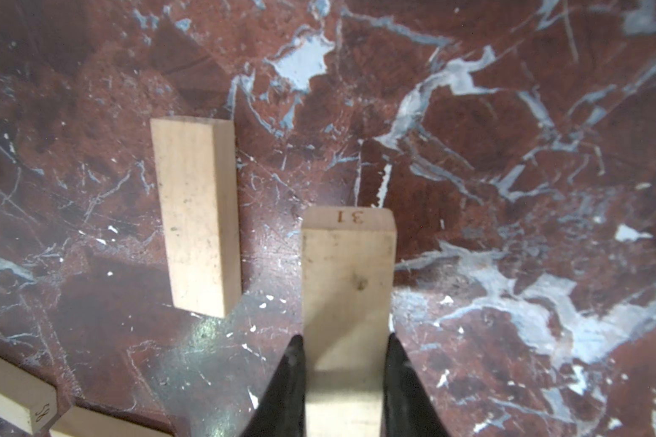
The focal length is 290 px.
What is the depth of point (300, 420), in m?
0.08
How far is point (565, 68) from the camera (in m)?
0.08
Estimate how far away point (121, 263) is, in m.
0.14
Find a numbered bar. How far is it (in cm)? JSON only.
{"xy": [347, 235], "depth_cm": 7.3}
